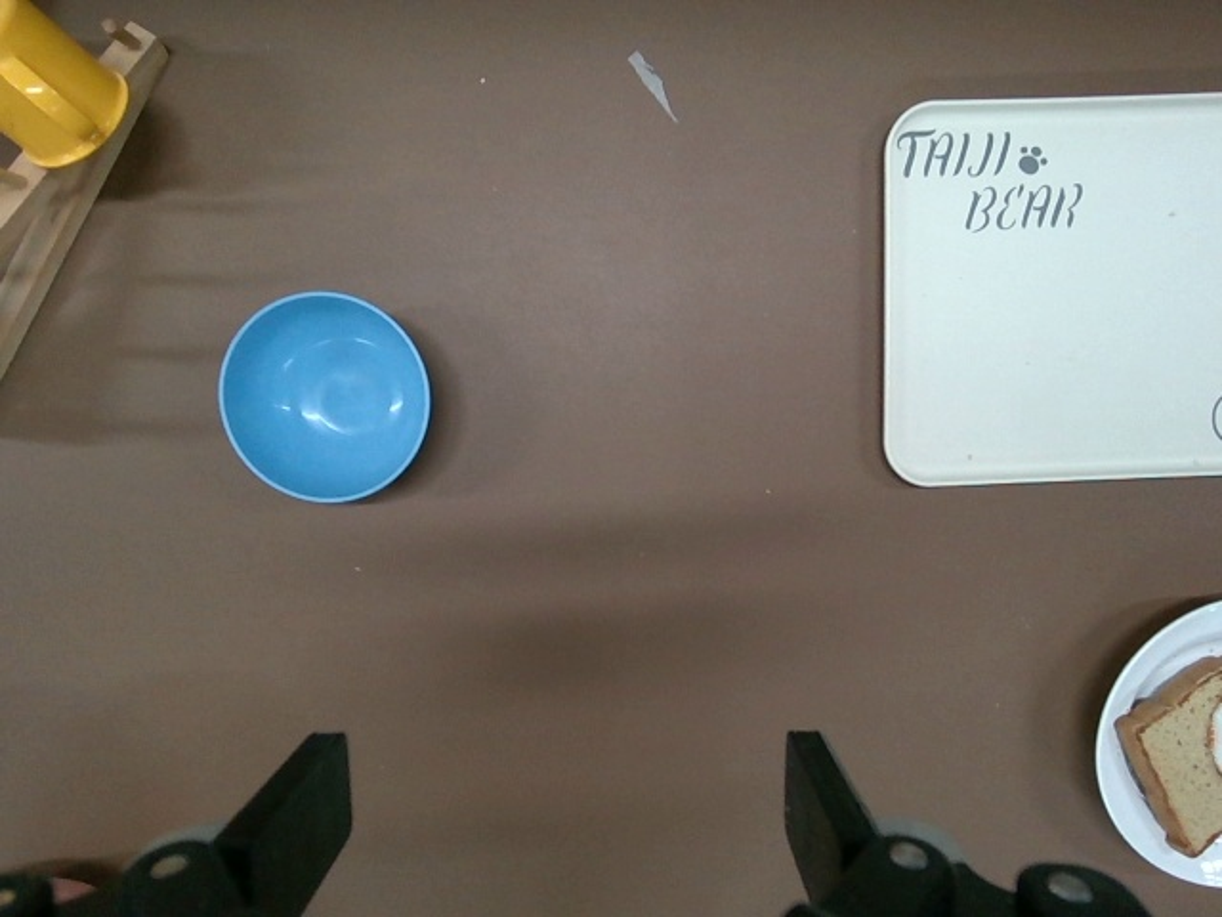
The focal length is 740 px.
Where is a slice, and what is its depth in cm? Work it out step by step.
Location: (1169, 734)
Endpoints: (1168, 681), (1168, 843)
Apparent size = 843 - 681 = 162 px
Physical size ≈ 12.0 cm
Distance = focal length × physical size / apparent size = 740 × 12.0 / 162 = 54.8 cm
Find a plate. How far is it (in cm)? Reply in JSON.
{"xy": [1194, 639], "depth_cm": 53.6}
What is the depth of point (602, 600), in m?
0.540
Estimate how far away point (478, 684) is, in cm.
54.5
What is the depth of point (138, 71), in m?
0.469
